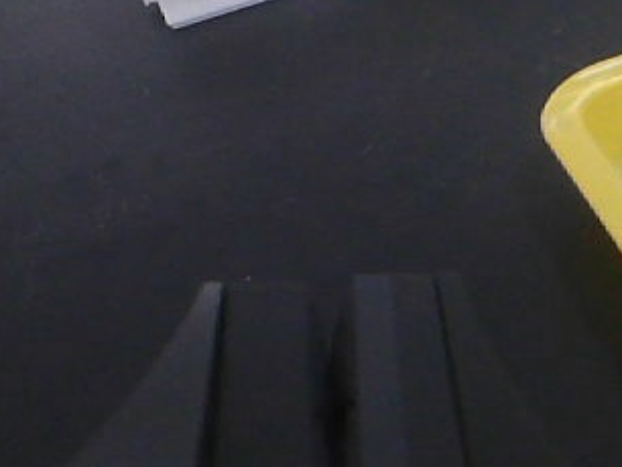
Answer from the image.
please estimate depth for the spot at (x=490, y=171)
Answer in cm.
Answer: 39.6
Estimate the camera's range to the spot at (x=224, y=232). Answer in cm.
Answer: 41.3
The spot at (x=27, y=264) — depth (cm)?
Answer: 43.5
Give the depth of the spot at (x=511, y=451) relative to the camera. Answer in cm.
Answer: 8.8
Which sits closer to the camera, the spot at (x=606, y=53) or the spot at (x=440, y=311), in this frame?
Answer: spot at (x=440, y=311)
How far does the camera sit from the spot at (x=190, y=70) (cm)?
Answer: 53.8
